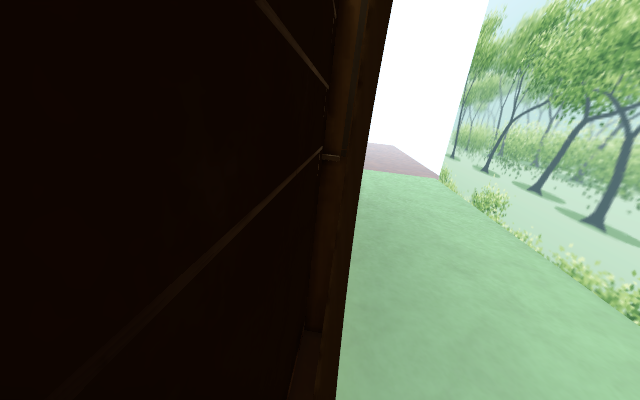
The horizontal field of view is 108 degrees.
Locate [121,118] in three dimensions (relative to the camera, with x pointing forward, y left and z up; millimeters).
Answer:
(122, 103, 42)

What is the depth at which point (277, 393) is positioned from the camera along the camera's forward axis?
2.590 feet

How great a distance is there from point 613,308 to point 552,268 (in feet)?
1.85

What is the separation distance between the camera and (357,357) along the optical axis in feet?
4.53

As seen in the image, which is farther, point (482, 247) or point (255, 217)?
point (482, 247)

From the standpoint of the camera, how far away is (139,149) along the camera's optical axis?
5.33 inches

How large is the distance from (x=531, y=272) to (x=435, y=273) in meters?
1.11

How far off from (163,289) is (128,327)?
0.03 meters

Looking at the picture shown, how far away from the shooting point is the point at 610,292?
2090 millimetres

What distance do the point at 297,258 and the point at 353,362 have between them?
0.95 meters

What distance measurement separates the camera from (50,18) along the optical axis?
0.09 meters

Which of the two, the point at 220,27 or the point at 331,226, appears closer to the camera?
the point at 220,27

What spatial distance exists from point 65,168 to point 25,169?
0.042 feet

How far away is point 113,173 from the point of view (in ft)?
0.40

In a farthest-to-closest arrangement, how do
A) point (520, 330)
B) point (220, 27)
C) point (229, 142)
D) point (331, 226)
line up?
1. point (520, 330)
2. point (331, 226)
3. point (229, 142)
4. point (220, 27)

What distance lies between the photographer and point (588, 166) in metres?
2.43

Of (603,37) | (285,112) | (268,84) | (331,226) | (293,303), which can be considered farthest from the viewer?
(603,37)

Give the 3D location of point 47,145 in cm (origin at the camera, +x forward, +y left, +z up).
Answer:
(9.4, 10.9, 2.2)

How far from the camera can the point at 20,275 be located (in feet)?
0.30

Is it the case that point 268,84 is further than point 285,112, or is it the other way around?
point 285,112

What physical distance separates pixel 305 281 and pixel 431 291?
1.36 m

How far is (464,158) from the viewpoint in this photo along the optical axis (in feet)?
16.48

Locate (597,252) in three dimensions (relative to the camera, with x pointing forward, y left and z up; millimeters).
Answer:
(2238, -2644, -500)
